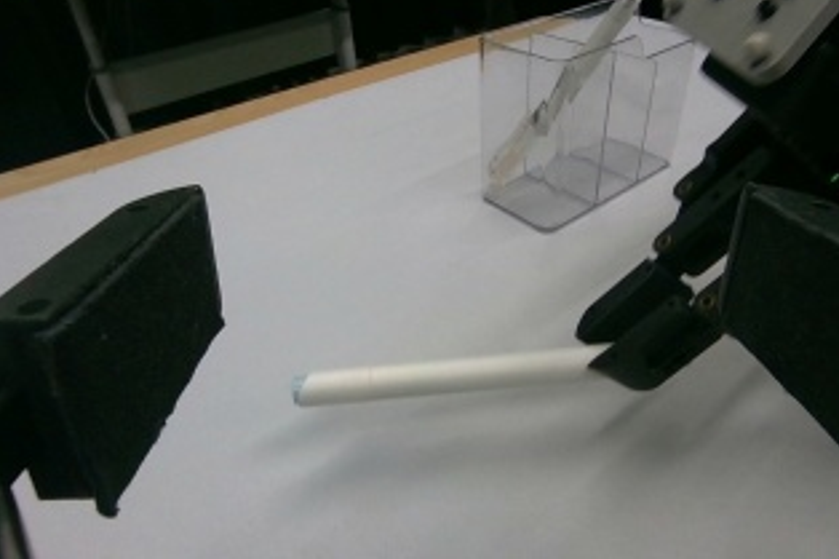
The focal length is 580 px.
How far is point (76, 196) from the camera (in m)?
0.41
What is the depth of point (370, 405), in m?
0.25
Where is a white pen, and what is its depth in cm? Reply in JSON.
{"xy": [581, 68], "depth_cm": 29.0}
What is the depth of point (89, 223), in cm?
38.1
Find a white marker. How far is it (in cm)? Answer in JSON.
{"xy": [554, 365], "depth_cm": 21.8}
